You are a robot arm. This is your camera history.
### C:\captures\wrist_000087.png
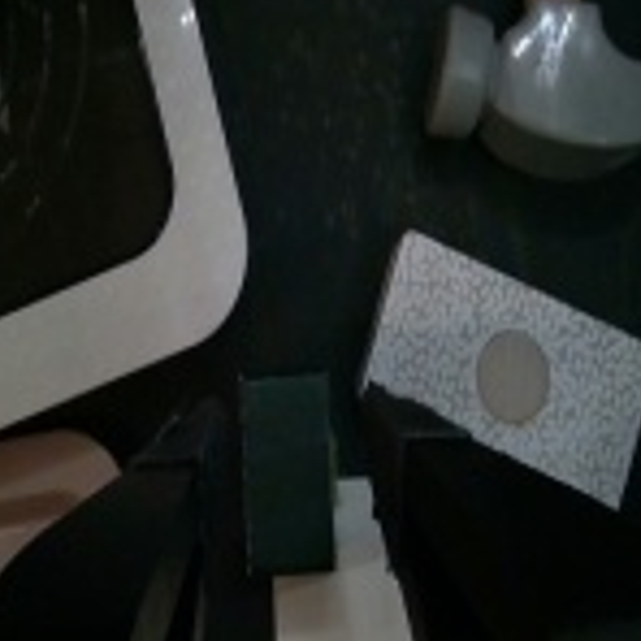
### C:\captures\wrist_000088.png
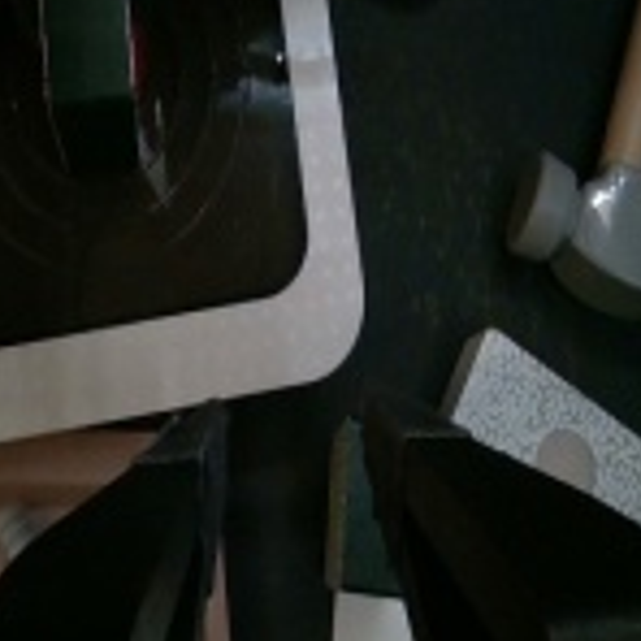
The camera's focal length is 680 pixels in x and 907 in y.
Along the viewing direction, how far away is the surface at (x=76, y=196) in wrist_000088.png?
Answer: Approx. 223 mm.
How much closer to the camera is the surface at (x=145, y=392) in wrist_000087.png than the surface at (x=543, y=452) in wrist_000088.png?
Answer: 31 mm.
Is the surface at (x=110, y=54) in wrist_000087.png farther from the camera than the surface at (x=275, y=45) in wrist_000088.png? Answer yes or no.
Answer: No.
